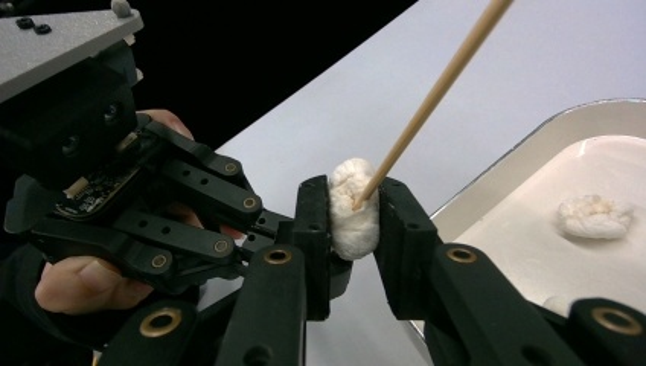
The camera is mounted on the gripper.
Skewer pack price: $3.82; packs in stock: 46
### Check whether the distance from the camera to the marshmallow at pixel (349,211) exceeds 8 inches. Return a boolean.
False

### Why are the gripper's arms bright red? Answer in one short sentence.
The gripper's arms are actually black, not bright red.

### Between pixel (515,319) and pixel (427,124), which is at greater depth?
Pixel (427,124).

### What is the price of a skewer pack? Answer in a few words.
$3.82 per pack

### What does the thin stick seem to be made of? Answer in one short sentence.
It seems to be made of wood.

### Can you see whether pixel (211,194) or pixel (244,334) is farther from the camera?
Pixel (211,194).

### Estimate the real-world distance between pixel (211,194) and the marshmallow at pixel (349,211). Answer in inches.
~2.9 inches.

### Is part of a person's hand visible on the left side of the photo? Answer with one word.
Yes

